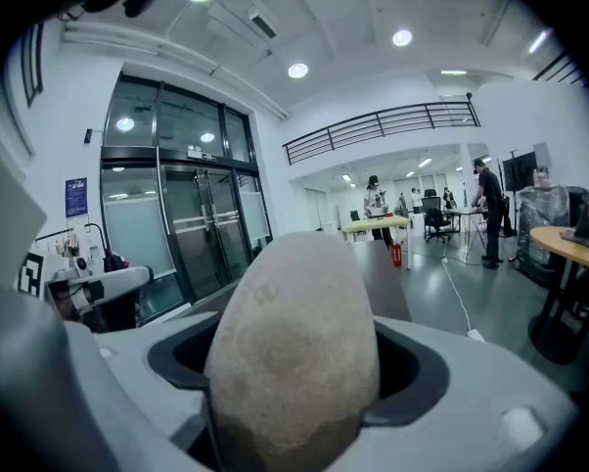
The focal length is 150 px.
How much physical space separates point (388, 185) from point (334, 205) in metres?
3.297

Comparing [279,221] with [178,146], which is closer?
[178,146]

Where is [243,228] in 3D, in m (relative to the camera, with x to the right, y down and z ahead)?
(-1.178, -0.172, 3.274)

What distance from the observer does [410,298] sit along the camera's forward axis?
53.69 inches

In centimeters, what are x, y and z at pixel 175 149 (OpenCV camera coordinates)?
(-208.6, -155.2, 196.5)

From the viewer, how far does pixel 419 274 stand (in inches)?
68.73

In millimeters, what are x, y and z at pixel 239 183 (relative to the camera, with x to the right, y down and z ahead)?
(-1340, -1283, 3363)

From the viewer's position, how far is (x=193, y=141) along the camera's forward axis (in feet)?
7.762

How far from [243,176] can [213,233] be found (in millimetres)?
1713

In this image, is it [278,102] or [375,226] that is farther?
[278,102]

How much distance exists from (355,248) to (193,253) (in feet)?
8.269

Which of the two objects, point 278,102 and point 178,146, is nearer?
point 178,146

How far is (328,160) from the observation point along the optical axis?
13.578ft

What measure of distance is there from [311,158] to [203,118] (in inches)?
124.98

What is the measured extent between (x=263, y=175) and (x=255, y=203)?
77.7cm

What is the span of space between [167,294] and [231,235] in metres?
1.664

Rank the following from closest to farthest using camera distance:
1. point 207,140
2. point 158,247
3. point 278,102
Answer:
point 158,247, point 207,140, point 278,102

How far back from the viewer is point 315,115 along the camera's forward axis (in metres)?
4.045

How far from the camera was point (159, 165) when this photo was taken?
175.6cm

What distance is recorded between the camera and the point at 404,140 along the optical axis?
3094mm

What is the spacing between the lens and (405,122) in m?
3.006

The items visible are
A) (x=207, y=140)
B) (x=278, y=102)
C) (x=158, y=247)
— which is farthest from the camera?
(x=278, y=102)

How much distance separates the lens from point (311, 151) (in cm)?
439.3
